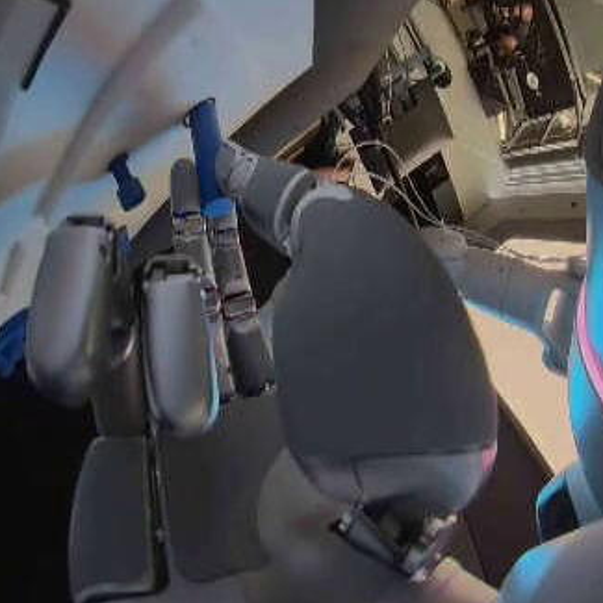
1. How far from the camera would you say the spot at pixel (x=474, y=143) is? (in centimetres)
238.0cm
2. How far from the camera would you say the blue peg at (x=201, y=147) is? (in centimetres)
10.8cm
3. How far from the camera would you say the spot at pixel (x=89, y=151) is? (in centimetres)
7.0cm
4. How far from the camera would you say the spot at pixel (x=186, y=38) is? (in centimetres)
6.3cm
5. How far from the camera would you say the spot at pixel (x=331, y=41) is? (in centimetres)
16.5cm
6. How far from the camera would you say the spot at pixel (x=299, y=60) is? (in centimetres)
15.6cm
